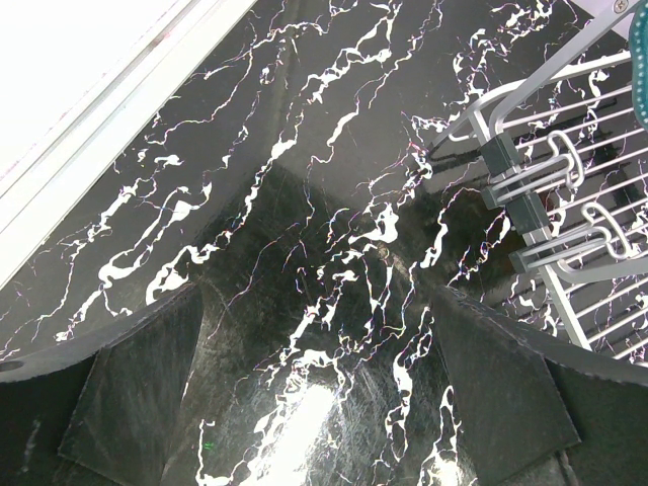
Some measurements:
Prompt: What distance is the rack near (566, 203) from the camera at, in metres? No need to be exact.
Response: 0.43

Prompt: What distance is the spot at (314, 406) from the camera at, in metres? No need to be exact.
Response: 0.33

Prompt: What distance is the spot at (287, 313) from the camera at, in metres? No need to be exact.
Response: 0.34

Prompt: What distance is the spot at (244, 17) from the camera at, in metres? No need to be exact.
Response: 0.40

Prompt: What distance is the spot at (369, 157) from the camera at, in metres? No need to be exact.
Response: 0.39

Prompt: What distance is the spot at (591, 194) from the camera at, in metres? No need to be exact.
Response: 0.44

